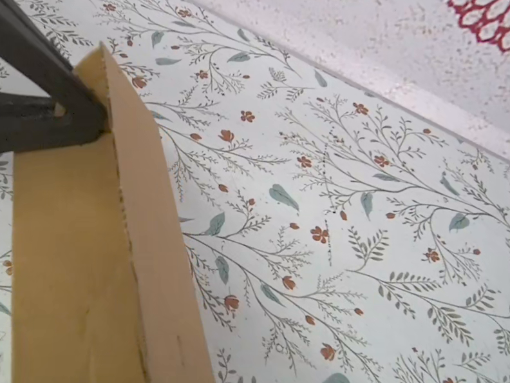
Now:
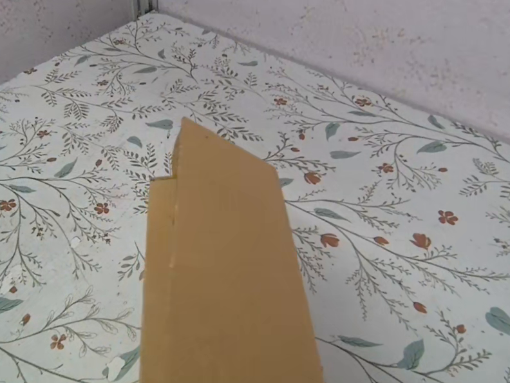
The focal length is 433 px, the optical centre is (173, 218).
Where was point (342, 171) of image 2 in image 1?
[166, 76]
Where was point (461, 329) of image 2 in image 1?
[251, 202]
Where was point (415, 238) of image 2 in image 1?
[222, 134]
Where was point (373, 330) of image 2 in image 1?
[187, 208]
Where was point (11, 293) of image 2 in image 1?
out of view
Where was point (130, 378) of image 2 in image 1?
out of view
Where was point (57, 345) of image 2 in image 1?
out of view
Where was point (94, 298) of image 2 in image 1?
out of view
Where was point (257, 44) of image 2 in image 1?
out of view
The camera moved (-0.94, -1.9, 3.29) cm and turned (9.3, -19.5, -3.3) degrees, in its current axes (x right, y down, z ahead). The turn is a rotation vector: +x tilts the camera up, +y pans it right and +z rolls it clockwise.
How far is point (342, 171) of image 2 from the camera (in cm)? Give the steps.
Same point in image 1: (166, 76)
Lens distortion: small, but non-square pixels can throw off triangulation
Depth ≈ 42.0 cm
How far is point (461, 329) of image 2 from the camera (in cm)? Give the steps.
Same point in image 1: (251, 202)
Lens distortion: small, but non-square pixels can throw off triangulation
Depth ≈ 30.6 cm
